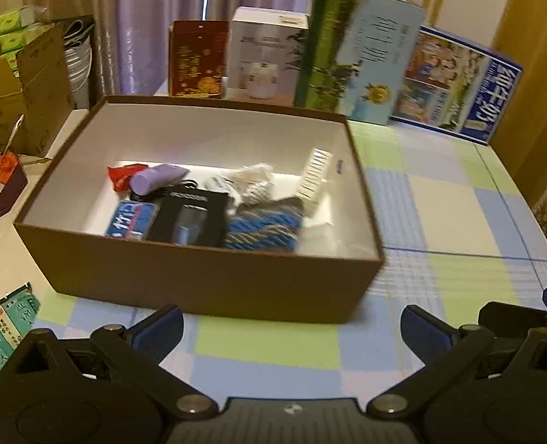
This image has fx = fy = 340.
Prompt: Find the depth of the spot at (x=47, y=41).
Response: 848 millimetres.

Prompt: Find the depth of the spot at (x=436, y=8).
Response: 824 millimetres.

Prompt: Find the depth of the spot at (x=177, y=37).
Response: 519 millimetres.

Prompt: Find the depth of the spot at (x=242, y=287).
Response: 290 millimetres.

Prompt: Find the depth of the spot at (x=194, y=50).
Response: 547 millimetres.

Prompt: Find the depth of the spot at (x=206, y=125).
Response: 439 millimetres.

